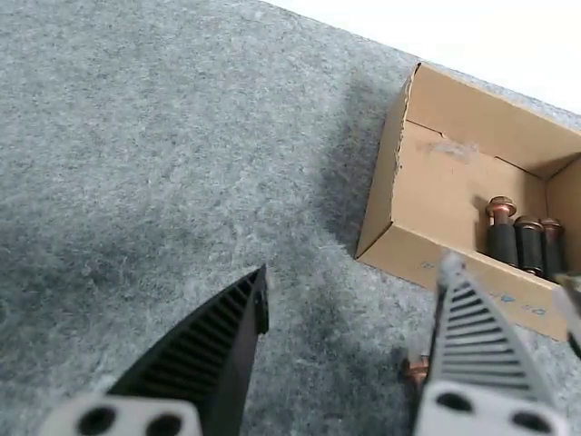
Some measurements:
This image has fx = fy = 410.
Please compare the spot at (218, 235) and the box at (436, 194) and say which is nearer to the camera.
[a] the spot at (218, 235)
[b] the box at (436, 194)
a
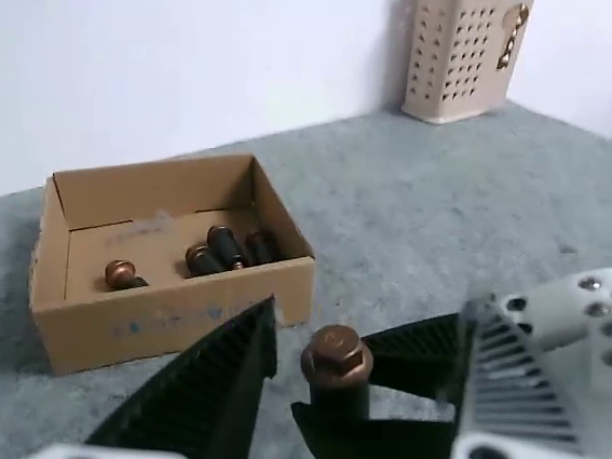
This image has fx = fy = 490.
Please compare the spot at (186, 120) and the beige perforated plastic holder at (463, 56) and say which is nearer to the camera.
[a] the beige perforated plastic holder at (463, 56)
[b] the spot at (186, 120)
b
